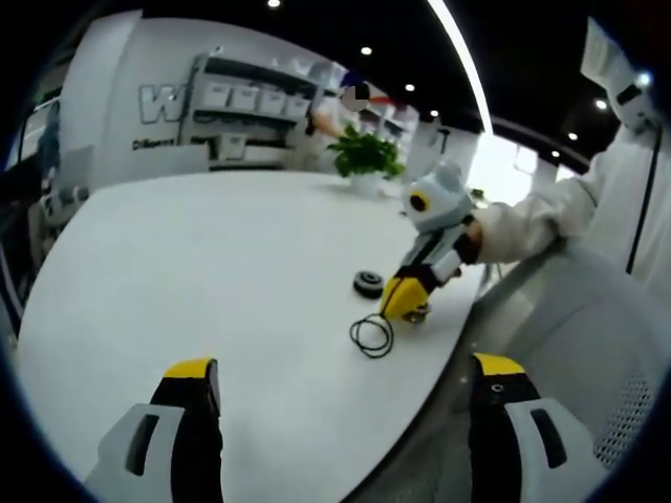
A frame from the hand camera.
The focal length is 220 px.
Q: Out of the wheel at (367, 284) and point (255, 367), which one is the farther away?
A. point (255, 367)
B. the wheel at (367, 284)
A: B. the wheel at (367, 284)
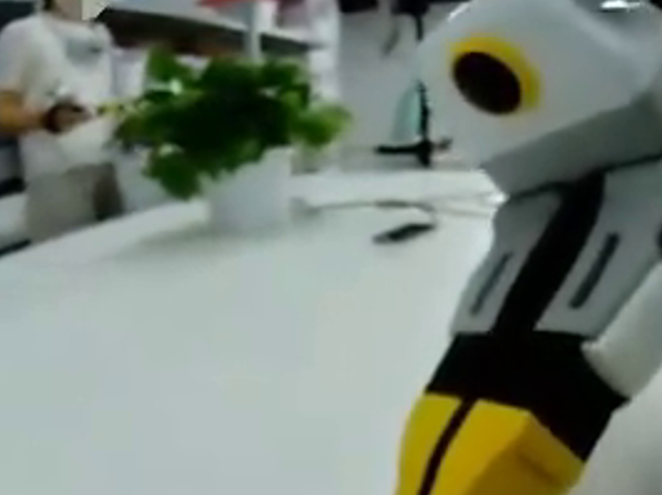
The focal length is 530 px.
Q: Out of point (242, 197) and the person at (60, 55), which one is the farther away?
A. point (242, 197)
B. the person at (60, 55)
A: B. the person at (60, 55)
